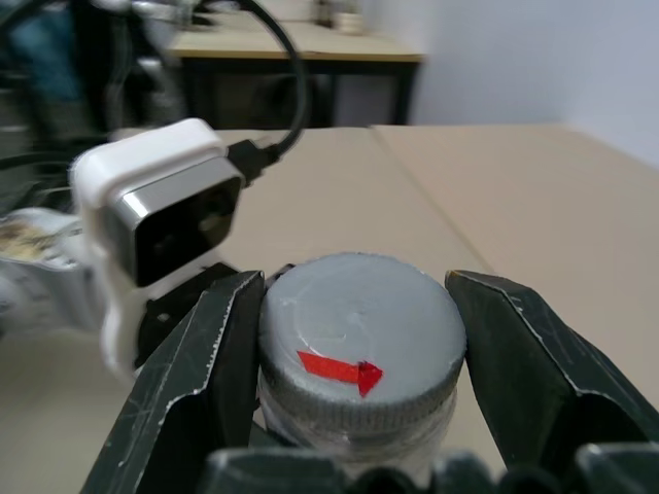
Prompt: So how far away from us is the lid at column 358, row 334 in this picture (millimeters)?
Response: 83

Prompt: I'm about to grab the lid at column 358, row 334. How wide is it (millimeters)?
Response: 43

